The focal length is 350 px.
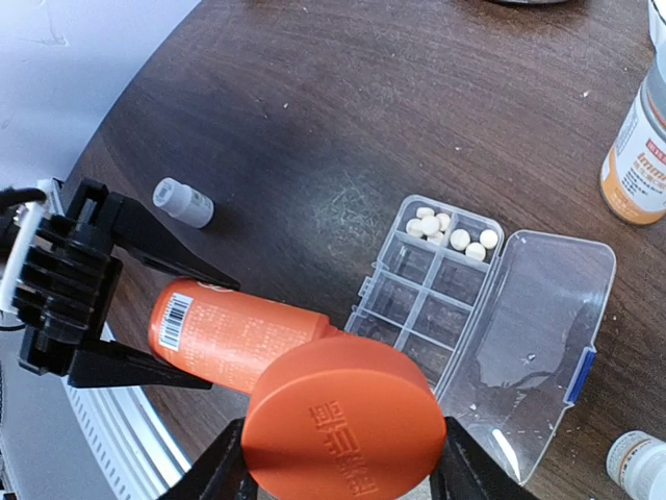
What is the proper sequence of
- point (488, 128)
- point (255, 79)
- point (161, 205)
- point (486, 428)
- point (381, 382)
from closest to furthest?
point (381, 382)
point (486, 428)
point (488, 128)
point (161, 205)
point (255, 79)

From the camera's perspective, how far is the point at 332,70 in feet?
0.96

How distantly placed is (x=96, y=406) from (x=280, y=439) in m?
0.35

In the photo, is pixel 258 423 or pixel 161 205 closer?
pixel 258 423

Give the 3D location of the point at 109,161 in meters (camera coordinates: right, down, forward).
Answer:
(-0.317, -0.118, 0.410)

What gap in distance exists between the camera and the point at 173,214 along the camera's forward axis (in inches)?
10.54

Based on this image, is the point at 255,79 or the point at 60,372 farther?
the point at 255,79

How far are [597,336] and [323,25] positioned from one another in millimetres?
365

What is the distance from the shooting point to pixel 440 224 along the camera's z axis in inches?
8.39

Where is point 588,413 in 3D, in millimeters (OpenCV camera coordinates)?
(143, 94, 151)

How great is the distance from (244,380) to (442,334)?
11.5 centimetres

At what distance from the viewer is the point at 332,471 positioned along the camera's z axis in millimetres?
76

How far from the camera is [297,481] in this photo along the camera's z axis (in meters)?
0.08

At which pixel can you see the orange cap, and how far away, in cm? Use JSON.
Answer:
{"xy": [343, 417], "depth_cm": 7.3}

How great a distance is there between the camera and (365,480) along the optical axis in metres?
0.08

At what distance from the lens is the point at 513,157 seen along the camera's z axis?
0.690 feet

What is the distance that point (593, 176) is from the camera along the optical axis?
185 mm

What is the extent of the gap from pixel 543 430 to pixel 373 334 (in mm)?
120
